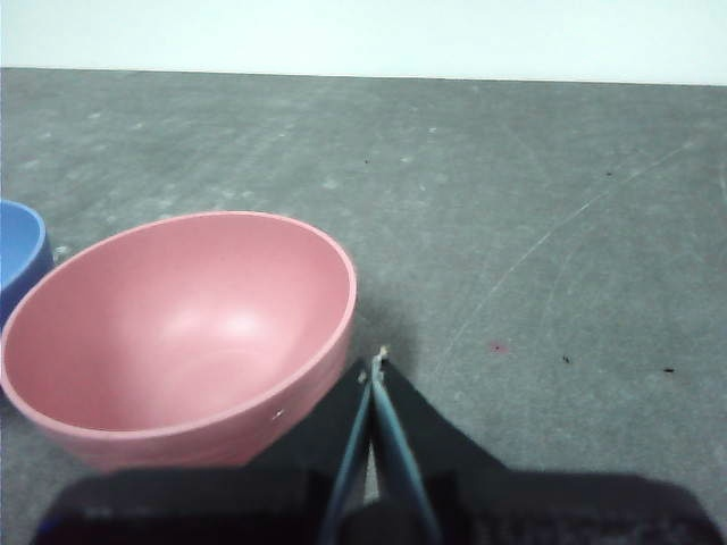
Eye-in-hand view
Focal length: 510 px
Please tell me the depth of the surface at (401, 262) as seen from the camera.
0.370 meters
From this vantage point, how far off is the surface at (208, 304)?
0.280 meters
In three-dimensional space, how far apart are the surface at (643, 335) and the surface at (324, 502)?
0.286 meters
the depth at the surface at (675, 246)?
0.374 meters
